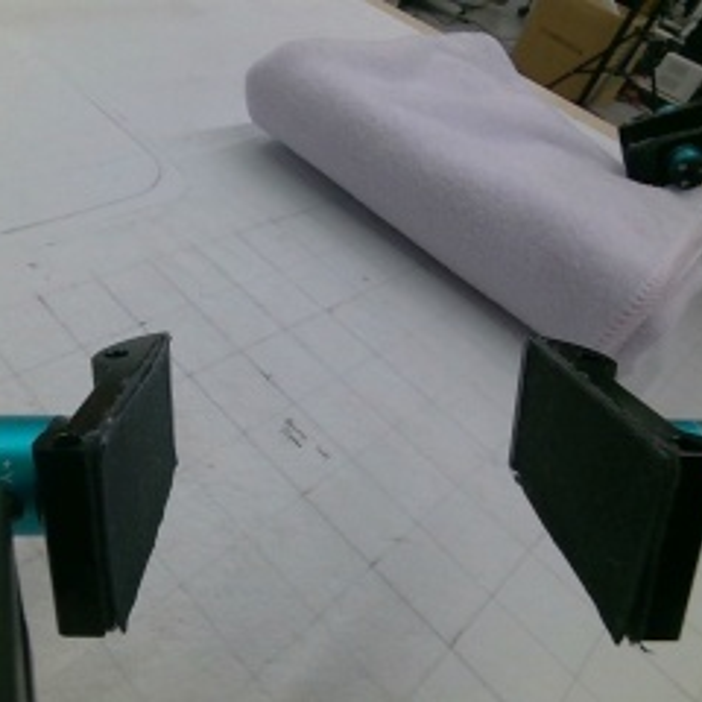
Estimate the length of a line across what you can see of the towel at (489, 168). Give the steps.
True size ≈ 17.9 cm
Edges: (306, 41), (686, 305)
Apparent size = √((686 - 306)² + (305 - 41)²) = 463 px
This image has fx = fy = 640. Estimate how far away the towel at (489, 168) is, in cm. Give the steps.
Depth = focal length · true size / apparent size = 640 · 17.9 / 463 = 24.7 cm
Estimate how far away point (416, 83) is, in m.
0.280
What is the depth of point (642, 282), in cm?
20.2
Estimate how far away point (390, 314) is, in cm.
22.6
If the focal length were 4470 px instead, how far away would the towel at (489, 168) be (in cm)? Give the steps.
Depth = focal length · true size / apparent size = 4470 · 17.9 / 463 = 172.8 cm
